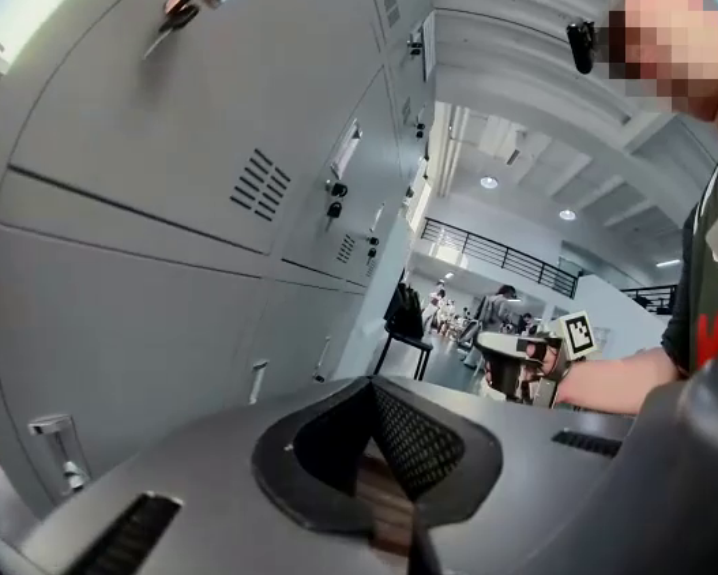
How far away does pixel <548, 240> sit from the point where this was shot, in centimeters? 523.9
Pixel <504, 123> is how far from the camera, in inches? 125.6
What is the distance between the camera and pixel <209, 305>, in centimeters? 19.7
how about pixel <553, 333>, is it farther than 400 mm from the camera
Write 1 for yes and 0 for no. 0
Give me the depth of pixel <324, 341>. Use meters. 0.598
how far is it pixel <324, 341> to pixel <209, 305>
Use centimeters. 42.8
